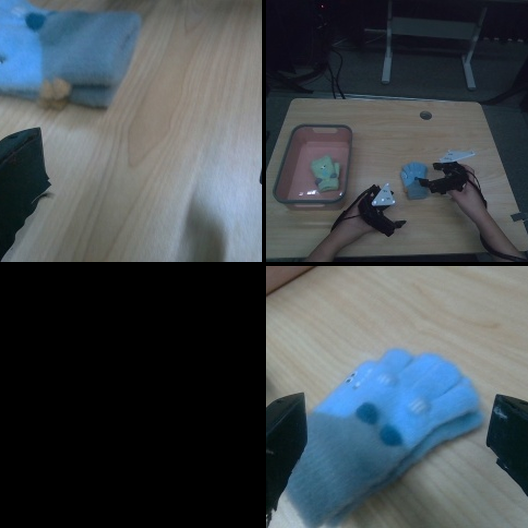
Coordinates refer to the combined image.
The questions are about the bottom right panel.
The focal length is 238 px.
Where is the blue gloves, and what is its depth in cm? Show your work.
Pixel: (394, 430)
Opposite edges: (341, 385), (402, 473)
Apparent size = √((402 - 341)² + (473 - 385)²) = 107 px
Physical size ≈ 6.9 cm
Distance = focal length · physical size / apparent size = 238 · 6.9 / 107 = 15.3 cm
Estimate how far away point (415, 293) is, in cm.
23.7
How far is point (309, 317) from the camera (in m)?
0.241
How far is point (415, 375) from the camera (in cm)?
15.5
